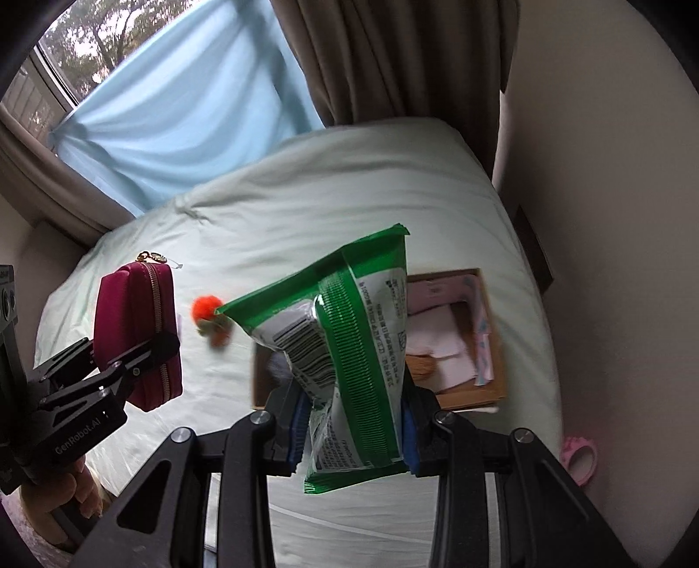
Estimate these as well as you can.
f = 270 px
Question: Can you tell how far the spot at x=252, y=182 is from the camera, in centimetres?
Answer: It's roughly 62.6 cm from the lens.

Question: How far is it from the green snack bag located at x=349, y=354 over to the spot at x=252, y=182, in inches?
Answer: Close to 26.7 in.

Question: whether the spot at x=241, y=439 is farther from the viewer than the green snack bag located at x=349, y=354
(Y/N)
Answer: N

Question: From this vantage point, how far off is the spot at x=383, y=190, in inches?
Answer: I'd estimate 20.6 in.

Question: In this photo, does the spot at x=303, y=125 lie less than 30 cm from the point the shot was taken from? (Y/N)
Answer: N

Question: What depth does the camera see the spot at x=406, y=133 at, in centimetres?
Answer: Estimated at 54.4 cm.

